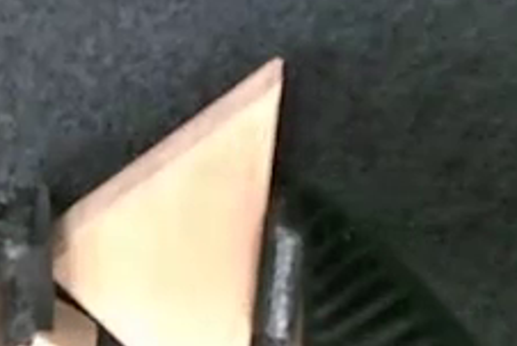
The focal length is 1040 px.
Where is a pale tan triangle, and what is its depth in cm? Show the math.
Location: (181, 246)
Edge pixels: (58, 227), (260, 252)
Apparent size = √((260 - 58)² + (252 - 227)²) = 204 px
Real size ≈ 2.4 cm
Distance = focal length · real size / apparent size = 1040 · 2.4 / 204 = 12.2 cm
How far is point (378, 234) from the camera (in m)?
0.126
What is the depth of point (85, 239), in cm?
12.2
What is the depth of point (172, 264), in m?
0.123
